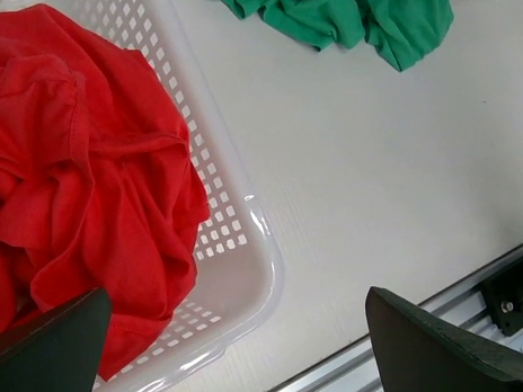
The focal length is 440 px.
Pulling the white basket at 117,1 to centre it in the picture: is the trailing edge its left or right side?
left
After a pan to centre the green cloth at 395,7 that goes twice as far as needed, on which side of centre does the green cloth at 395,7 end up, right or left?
left
